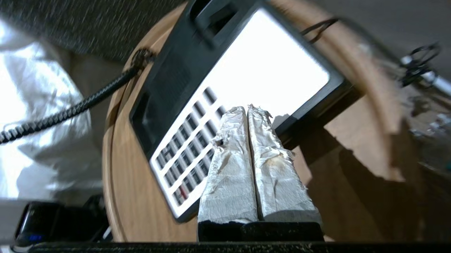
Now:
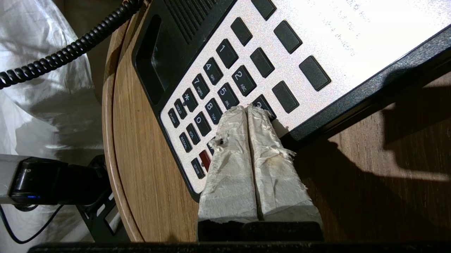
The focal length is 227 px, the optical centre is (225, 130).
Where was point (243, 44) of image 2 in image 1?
[201, 116]
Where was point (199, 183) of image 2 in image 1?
[180, 209]
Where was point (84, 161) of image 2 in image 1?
[79, 201]
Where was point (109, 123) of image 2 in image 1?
[107, 166]
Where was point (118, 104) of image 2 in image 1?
[116, 151]
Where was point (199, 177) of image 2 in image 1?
[179, 204]
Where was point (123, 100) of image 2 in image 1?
[120, 147]
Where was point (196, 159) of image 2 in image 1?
[175, 192]
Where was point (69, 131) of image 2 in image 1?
[67, 175]
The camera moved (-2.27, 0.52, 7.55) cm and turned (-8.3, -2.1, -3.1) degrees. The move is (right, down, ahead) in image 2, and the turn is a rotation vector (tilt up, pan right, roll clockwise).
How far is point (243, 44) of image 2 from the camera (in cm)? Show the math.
In image 1: (201, 116)
Lens distortion: small
With the camera's turn undone = (201, 116) rotated by (8.3, 2.1, 3.1) degrees = (211, 81)
Parallax in y = 81 - 44 = 37 px
Pixels from centre = 81 - 130 = -49 px
Depth = (focal length × move down - pixels from centre × move ahead) / parallax = (227 × 0.52 - (-49) × 7.55) / 37 = (118.04 - (-369.95)) / 37 = 487.99 / 37 = 13.2 cm
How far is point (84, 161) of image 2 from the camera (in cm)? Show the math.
In image 1: (79, 201)
Lens distortion: small
With the camera's turn undone = (79, 201) rotated by (8.3, 2.1, 3.1) degrees = (92, 158)
Parallax in x = 92 - 84 = 8 px, too small to triangulate
Depth ≈ 60.2 cm
